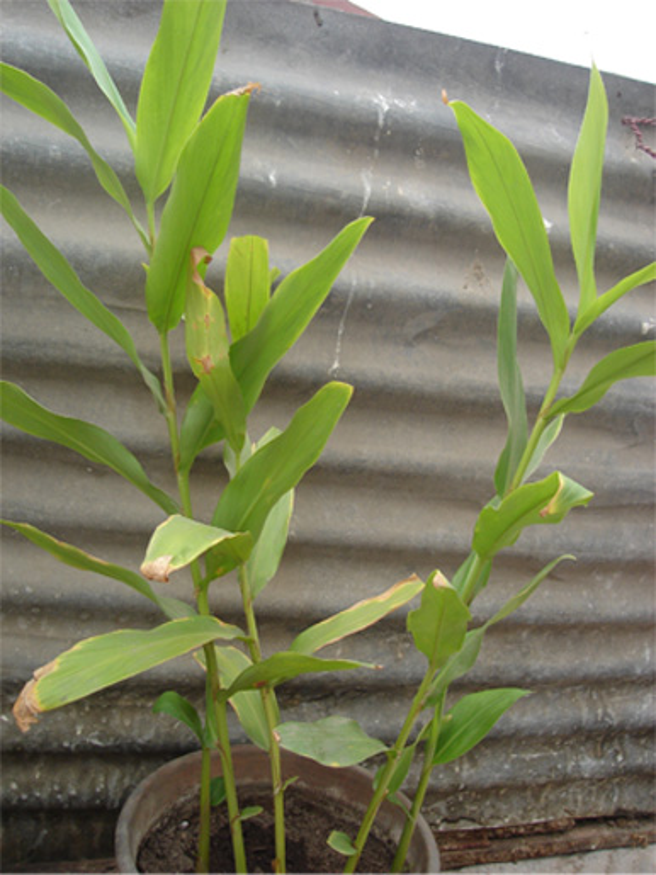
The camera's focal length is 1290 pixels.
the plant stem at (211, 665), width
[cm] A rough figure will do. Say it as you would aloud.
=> One centimetre.
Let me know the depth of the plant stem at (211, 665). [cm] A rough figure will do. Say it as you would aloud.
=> One hundred seventeen centimetres.
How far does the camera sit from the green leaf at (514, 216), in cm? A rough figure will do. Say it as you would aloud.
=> One hundred nine centimetres.
